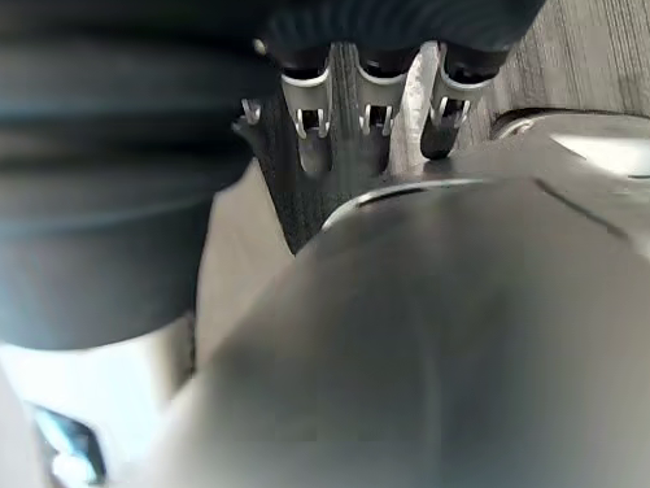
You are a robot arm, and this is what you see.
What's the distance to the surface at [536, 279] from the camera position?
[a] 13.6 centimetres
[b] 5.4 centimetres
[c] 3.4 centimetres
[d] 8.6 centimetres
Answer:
[d] 8.6 centimetres
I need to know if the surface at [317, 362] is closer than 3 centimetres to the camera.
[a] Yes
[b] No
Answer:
[b] No
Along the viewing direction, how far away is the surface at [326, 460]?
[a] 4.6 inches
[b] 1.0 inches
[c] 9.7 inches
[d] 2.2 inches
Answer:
[d] 2.2 inches
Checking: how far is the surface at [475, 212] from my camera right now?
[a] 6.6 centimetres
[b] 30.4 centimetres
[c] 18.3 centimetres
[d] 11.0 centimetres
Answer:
[d] 11.0 centimetres
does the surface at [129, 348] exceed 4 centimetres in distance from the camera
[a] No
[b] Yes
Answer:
[b] Yes
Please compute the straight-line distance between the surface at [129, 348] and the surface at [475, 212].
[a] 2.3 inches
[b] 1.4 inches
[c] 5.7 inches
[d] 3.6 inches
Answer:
[d] 3.6 inches
